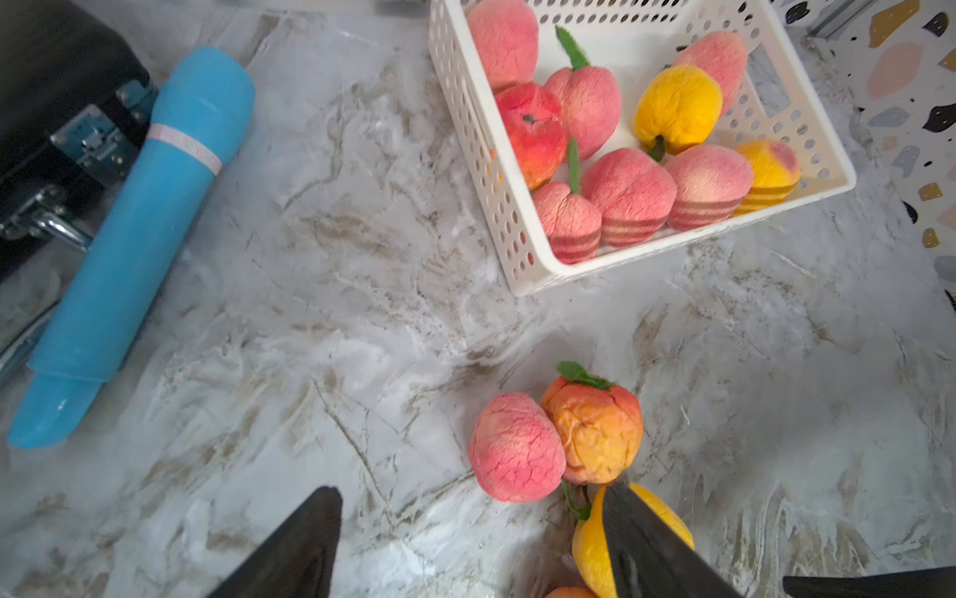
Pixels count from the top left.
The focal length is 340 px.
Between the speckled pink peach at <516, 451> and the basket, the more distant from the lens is the basket.
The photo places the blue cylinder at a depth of 20.6 centimetres.
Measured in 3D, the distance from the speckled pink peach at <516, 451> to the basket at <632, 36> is 44.0 centimetres.
